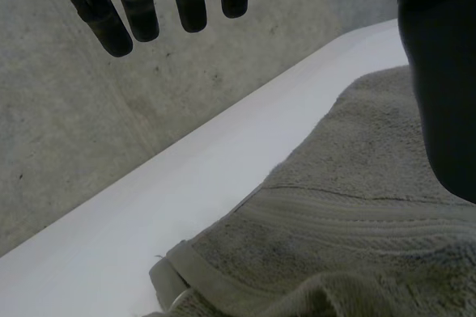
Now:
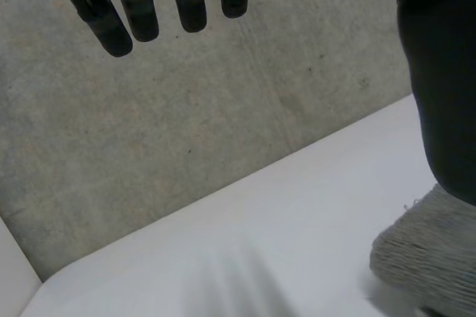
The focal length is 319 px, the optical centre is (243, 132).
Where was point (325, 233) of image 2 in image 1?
[151, 245]
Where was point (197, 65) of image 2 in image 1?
[15, 74]
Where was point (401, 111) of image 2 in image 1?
[251, 102]
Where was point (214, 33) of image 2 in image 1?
[34, 36]
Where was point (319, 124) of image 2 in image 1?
[175, 124]
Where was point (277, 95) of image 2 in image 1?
[123, 99]
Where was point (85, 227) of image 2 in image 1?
out of view
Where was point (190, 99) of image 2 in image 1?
[12, 115]
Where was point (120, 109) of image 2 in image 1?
out of view
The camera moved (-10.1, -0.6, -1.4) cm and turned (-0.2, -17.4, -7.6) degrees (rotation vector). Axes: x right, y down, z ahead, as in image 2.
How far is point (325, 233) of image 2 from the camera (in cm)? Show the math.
In image 1: (151, 245)
Lens distortion: small
Without the rotation = (151, 245) rotated by (0.2, 17.4, 7.6) degrees = (237, 232)
Shift in x = 237 - 325 = -88 px
Pixels from centre = 237 - 243 = -6 px
Depth = (focal length · move right - pixels from centre · move ahead) / shift = (319 · (-10.1) - (-6) · (-1.4)) / (-88) = (-3221.9 - 8.4) / (-88) = -3230.3 / (-88) = 36.7 cm
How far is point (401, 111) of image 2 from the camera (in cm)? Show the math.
In image 1: (251, 102)
Lens distortion: small
Without the rotation = (251, 102) rotated by (0.2, 17.4, 7.6) degrees = (356, 107)
Shift in x = 356 - 401 = -45 px
Pixels from centre = 356 - 243 = 113 px
Depth = (focal length · move right - pixels from centre · move ahead) / shift = (319 · (-10.1) - 113 · (-1.4)) / (-45) = (-3221.9 - (-158.2)) / (-45) = -3063.7 / (-45) = 68.1 cm
